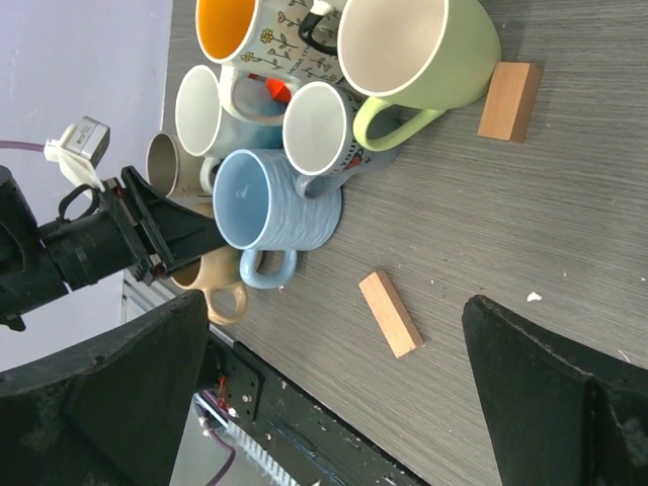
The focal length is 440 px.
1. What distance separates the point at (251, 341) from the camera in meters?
0.548 m
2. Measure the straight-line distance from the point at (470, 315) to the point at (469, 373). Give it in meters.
0.231 m
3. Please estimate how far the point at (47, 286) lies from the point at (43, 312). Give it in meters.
0.437 m
